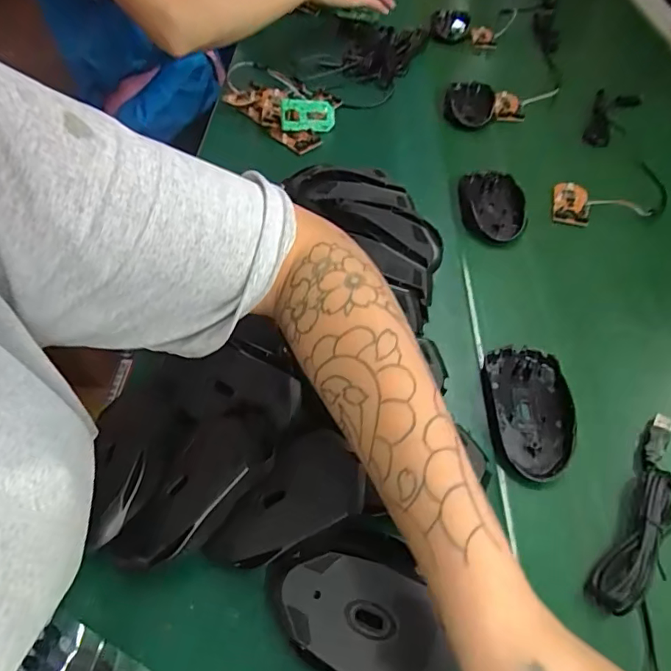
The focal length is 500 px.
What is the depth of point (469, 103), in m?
0.68
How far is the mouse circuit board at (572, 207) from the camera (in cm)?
55.5
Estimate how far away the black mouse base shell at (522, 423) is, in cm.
39.3
